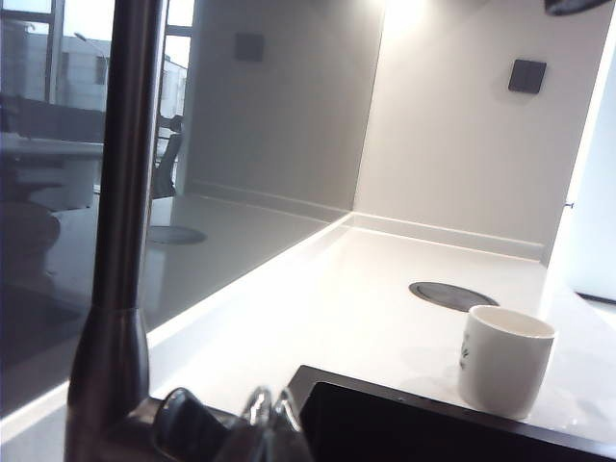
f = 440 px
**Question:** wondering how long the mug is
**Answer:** 120 millimeters.

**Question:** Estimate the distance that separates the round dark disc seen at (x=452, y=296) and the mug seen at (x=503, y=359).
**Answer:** 408 millimeters.

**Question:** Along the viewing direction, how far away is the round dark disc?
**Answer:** 838 millimeters.

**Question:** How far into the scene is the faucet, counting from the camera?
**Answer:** 212 millimeters.

